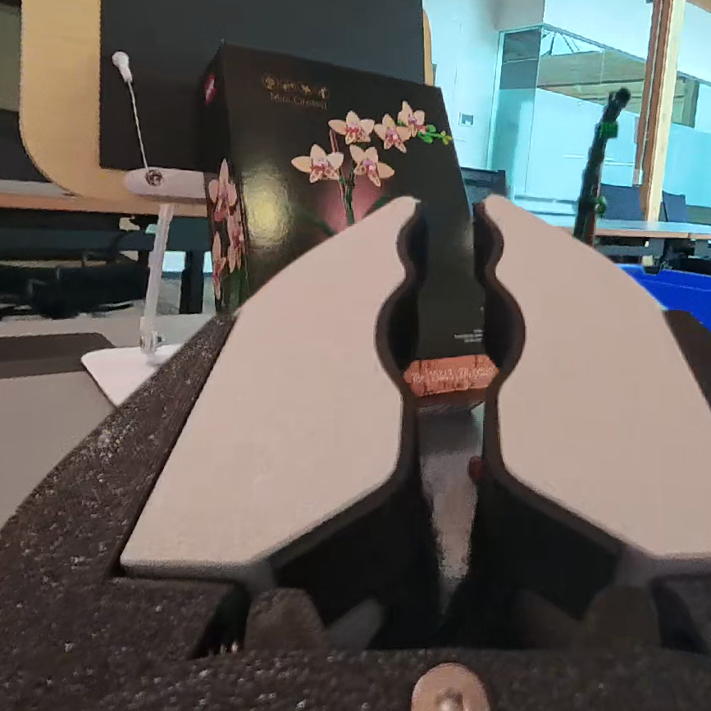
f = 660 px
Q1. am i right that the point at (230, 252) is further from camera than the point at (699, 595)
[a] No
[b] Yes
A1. b

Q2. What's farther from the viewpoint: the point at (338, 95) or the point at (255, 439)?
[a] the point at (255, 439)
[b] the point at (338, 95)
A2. b

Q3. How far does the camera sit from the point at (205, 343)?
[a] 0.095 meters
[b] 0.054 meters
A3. a

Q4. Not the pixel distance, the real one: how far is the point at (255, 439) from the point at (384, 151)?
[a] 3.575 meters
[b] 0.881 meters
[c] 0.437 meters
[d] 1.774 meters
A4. c

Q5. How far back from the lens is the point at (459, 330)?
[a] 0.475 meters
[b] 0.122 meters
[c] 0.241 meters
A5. a

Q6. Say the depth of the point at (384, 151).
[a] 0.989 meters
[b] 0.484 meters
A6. b

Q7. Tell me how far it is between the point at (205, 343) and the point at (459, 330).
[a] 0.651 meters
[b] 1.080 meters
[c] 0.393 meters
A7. c

